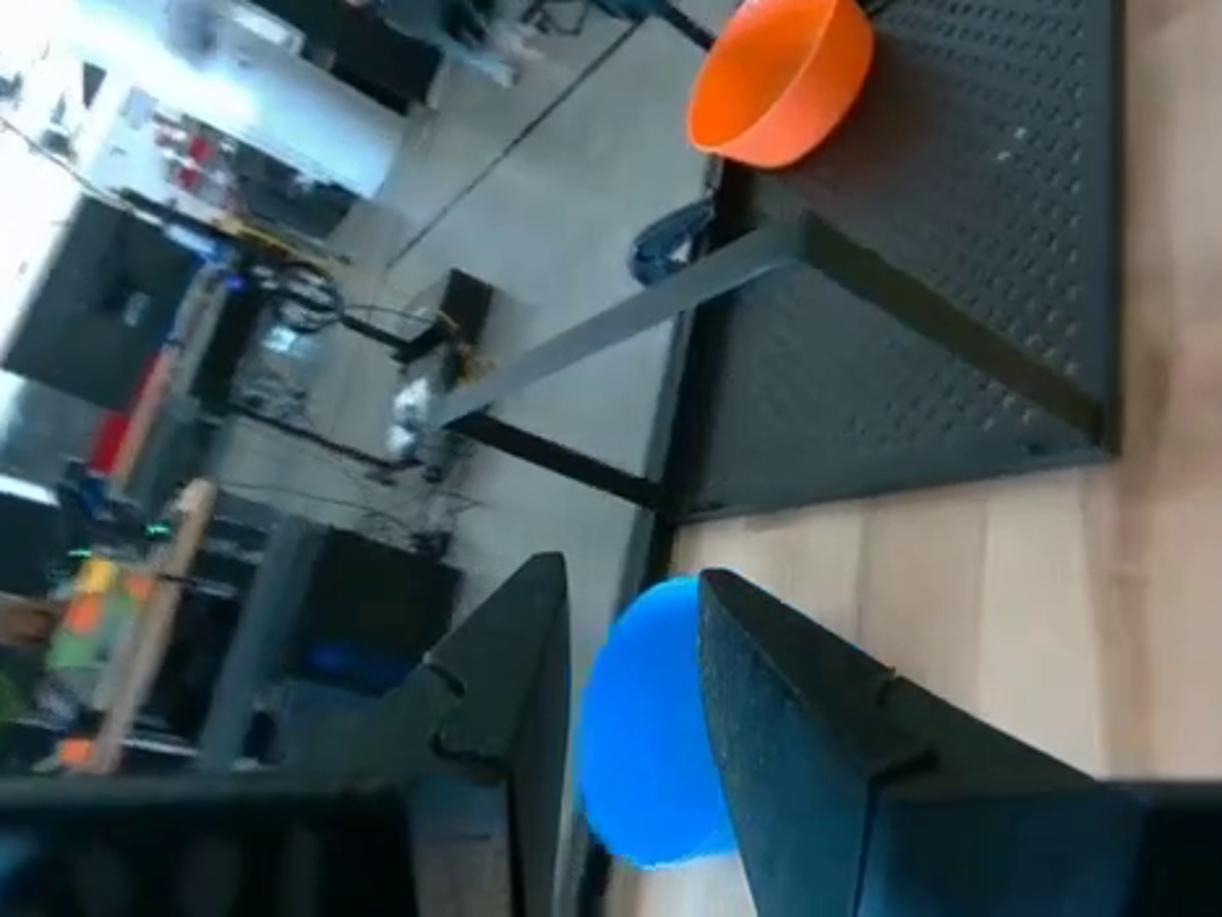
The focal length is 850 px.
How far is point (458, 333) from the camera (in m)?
3.303
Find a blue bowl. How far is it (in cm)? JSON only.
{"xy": [646, 772], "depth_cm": 39.4}
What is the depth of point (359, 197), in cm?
541.4
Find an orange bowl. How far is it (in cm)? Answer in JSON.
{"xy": [774, 37], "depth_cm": 51.8}
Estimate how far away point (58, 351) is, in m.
2.690
